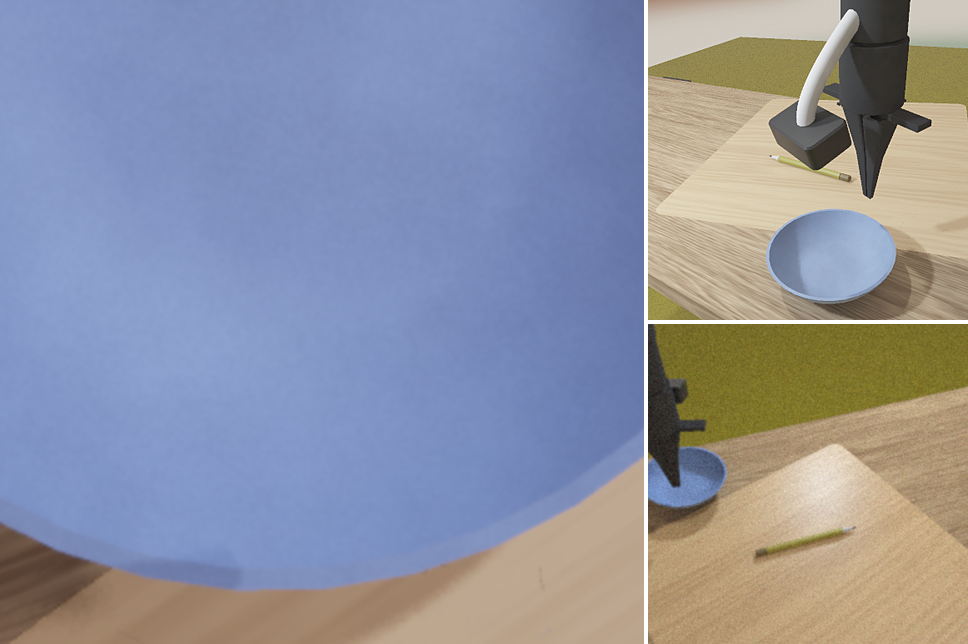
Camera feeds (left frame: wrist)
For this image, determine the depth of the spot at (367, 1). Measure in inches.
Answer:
5.6 inches
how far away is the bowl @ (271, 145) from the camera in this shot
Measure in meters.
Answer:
0.148 meters
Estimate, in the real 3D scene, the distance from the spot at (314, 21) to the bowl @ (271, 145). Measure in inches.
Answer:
0.7 inches
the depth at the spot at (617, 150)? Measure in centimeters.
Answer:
14.5 centimeters
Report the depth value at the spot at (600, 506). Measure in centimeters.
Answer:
17.5 centimeters
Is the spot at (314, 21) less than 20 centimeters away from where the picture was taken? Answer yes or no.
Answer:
yes
